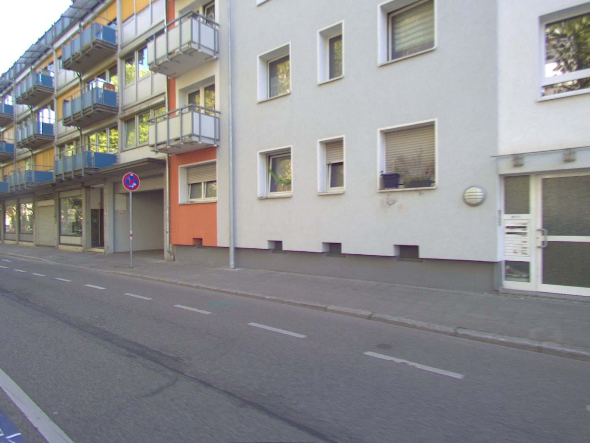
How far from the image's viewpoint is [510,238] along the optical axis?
7226mm

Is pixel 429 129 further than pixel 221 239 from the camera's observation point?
No

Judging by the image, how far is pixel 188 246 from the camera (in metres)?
13.1

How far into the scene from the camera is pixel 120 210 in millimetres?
17692

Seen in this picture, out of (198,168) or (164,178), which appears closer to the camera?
(198,168)

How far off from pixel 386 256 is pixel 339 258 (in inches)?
50.5

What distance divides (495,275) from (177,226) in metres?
10.1

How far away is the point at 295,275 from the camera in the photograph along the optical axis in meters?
9.75

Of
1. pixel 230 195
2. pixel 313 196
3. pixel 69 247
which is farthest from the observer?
pixel 69 247

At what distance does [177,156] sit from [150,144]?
113 cm

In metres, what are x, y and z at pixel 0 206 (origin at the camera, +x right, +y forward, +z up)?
(-24.68, 29.53, 1.18)

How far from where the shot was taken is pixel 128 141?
16.3 m

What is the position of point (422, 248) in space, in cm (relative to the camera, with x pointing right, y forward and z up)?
(262, 776, -54)

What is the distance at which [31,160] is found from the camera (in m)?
23.6

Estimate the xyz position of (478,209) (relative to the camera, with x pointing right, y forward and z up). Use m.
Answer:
(3.45, 7.12, 0.22)

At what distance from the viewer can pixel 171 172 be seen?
13.4m

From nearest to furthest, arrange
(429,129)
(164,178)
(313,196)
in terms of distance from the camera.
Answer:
(429,129), (313,196), (164,178)

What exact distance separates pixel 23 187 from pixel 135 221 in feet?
28.3

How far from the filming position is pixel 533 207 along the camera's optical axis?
702cm

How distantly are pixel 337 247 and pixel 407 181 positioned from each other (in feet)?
7.94

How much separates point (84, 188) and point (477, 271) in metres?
18.5

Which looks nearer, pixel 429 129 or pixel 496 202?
pixel 496 202

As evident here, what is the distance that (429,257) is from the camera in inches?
302
